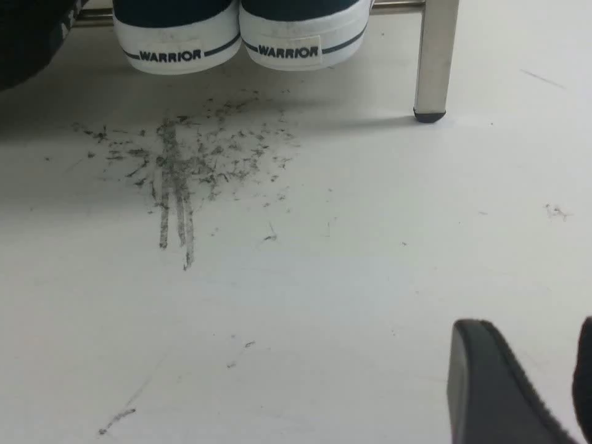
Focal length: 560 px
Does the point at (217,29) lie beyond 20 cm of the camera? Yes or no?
Yes.
